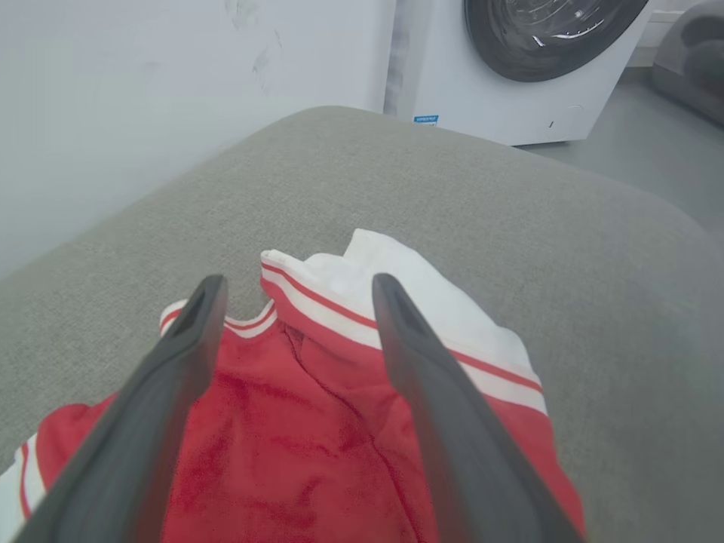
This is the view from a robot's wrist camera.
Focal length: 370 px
- Identify the one closer to the camera: the surface at 590,141 or the surface at 234,61.
- The surface at 234,61, I think.
- Would the surface at 180,284 be more than 30 cm from the camera in this shot? Reply YES or NO.
- NO.
- What depth does the camera see the surface at 176,294 at?
- Depth: 25.3 cm.
- What's the range from the camera to the surface at 605,507?
- Depth: 20.1 cm.
- Seen from the camera, which is farther off, the surface at 673,434 or the surface at 169,246?
- the surface at 169,246
- What is the true 3D distance from the surface at 673,434 to the surface at 169,246?
- Around 37.1 cm, point to point.
- Taking depth into account, what's the distance between the surface at 234,61 and the surface at 590,141?
- Around 124.7 cm.
